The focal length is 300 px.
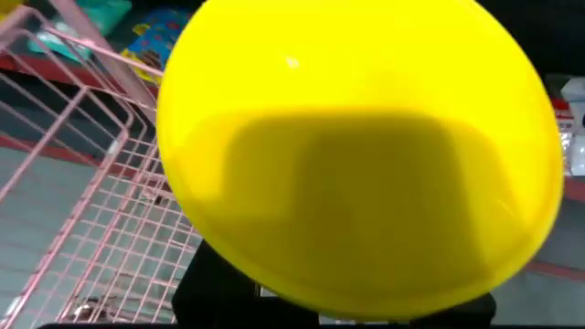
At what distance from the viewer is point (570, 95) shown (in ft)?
2.17

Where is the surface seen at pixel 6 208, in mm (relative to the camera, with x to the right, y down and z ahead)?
(-929, 123, 952)

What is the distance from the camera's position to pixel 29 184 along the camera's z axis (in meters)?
0.99

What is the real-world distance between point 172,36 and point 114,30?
6.21 inches

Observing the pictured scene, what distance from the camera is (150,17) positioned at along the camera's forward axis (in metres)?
0.71

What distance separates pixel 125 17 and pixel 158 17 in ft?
0.27

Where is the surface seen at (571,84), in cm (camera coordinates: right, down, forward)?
(61.0, -19.1, 66.6)

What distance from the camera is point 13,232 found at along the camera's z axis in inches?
36.33

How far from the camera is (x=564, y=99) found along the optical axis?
66.1 centimetres

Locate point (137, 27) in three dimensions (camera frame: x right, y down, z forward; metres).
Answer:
(-0.367, -0.330, 0.684)

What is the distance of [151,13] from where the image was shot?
2.377 ft

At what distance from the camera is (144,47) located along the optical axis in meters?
0.64

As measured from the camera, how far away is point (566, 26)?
65.8cm

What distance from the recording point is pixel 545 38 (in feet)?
2.25
